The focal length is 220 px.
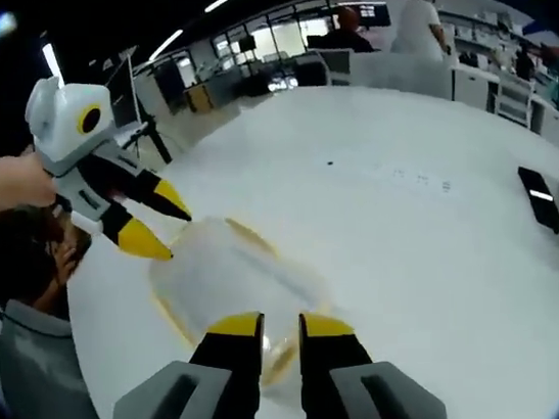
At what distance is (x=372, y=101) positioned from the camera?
598mm

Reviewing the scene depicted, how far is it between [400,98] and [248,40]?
4.588 m

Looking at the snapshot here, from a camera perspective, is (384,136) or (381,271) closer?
(381,271)

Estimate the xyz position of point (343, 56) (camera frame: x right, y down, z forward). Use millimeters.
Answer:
(566, -1358, 1506)

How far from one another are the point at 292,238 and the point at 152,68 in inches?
235.66

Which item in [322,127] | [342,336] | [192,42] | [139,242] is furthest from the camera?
[192,42]

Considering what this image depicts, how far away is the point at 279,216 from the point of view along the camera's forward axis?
1.027 feet

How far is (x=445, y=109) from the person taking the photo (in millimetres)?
481

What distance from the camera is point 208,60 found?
421.5 cm

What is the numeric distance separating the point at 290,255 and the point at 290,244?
17mm

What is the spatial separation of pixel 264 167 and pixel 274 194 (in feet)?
0.323

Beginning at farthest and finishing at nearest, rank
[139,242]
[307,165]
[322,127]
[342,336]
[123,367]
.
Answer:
[322,127] > [307,165] > [123,367] > [139,242] > [342,336]

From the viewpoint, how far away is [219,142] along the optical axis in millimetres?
611

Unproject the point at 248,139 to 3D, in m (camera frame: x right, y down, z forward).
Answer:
(-0.082, -0.190, 0.561)

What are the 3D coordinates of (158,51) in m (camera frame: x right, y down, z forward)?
(-3.084, -4.142, 3.829)

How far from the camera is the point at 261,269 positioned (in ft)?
0.832

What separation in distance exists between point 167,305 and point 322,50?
2218 millimetres

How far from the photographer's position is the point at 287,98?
2.677ft

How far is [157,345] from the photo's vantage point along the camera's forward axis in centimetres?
19.8

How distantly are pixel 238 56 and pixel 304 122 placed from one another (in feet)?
16.938

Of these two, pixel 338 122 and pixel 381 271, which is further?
pixel 338 122

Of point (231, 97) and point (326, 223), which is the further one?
point (231, 97)

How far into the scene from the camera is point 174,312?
0.761ft
